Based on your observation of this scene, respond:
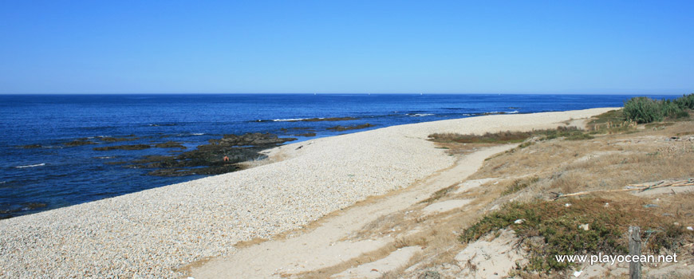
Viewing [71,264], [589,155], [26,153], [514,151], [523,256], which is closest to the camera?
[523,256]

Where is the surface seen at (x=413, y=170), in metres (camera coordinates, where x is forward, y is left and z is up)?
(20.62, -3.47, -1.64)

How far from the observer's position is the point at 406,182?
18.5 m

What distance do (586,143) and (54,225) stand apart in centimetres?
2116

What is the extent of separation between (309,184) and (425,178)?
5.74 meters

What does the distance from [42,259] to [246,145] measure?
26818 mm

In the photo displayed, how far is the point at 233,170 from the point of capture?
2483 cm

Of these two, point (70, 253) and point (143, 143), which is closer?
point (70, 253)

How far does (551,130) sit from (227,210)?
1171 inches

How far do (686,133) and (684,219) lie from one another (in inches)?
550

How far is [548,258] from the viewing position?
6.09 meters

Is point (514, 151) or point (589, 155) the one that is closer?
point (589, 155)

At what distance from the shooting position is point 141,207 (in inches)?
557

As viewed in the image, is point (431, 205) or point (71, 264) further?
point (431, 205)

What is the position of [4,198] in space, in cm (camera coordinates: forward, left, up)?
(1838, 1590, -276)

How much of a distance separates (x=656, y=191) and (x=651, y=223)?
6.91ft

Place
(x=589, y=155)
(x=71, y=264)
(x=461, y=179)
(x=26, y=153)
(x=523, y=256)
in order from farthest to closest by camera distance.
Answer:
(x=26, y=153), (x=461, y=179), (x=589, y=155), (x=71, y=264), (x=523, y=256)

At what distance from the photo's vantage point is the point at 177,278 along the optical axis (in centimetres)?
912

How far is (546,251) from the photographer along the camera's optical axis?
6.25 meters

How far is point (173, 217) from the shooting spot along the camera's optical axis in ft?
42.7

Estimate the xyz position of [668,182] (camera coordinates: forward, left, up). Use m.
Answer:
(8.05, -6.55, -0.88)

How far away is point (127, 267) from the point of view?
9.57 meters

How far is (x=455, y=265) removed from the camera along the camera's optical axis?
22.0 feet
